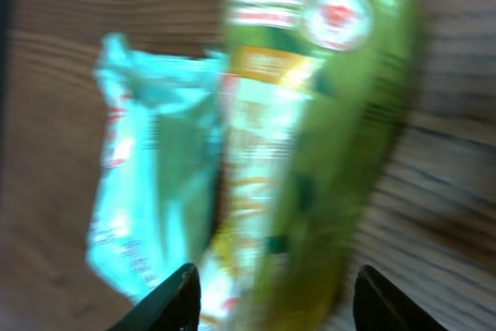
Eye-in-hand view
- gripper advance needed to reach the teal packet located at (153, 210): 4.5 cm
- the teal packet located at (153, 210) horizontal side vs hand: Left
